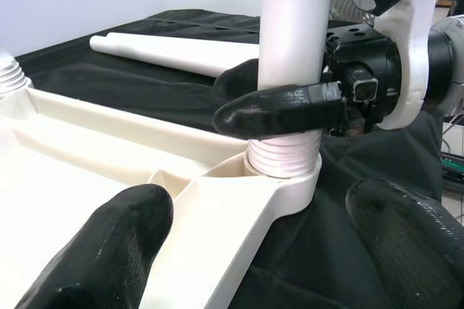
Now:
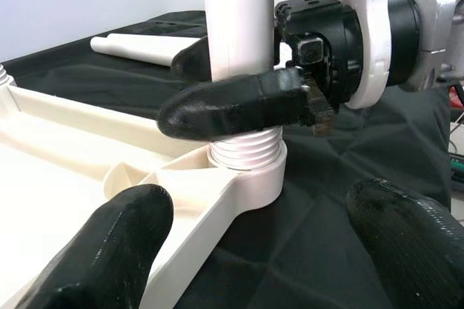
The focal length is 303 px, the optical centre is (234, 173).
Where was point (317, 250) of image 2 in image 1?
[347, 261]
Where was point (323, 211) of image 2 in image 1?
[348, 222]
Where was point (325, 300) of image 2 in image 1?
out of view
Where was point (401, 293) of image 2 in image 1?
on the gripper
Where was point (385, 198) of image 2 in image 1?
on the gripper
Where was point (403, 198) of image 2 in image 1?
on the gripper
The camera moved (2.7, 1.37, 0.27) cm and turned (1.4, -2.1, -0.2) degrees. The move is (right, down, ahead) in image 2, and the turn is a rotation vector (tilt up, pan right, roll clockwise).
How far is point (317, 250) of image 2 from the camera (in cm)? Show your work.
In image 1: (347, 261)
Lens distortion: small
Without the rotation = (347, 261) rotated by (-1.4, 2.1, 0.2) degrees = (360, 271)
Parallax in x = 360 − 317 = 43 px
Pixels from centre = 360 − 234 = 126 px
Depth = (focal length × move right − pixels from centre × move ahead) ÷ parallax = (303 × 2.7 − 126 × 0.27) ÷ 43 = (818.1 − 34.02) ÷ 43 = 784.08 ÷ 43 = 18.2 cm
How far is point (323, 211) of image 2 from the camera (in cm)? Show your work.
In image 1: (348, 222)
Lens distortion: small
Without the rotation = (348, 222) rotated by (-1.4, 2.1, 0.2) degrees = (361, 231)
Parallax in x = 361 − 323 = 38 px
Pixels from centre = 361 − 234 = 127 px
Depth = (focal length × move right − pixels from centre × move ahead) ÷ parallax = (303 × 2.7 − 127 × 0.27) ÷ 38 = (818.1 − 34.29) ÷ 38 = 783.81 ÷ 38 = 20.6 cm
